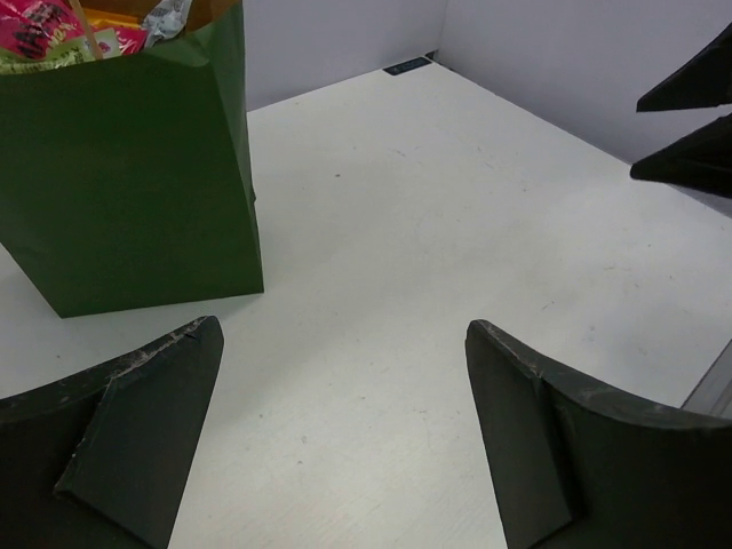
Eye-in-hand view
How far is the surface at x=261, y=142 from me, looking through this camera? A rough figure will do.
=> 68 cm
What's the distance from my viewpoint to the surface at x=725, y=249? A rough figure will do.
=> 58 cm
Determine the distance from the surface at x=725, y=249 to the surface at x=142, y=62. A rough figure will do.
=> 69 cm
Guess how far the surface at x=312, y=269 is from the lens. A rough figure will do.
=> 52 cm
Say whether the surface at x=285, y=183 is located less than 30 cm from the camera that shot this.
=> no
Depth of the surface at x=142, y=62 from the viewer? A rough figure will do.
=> 28 cm
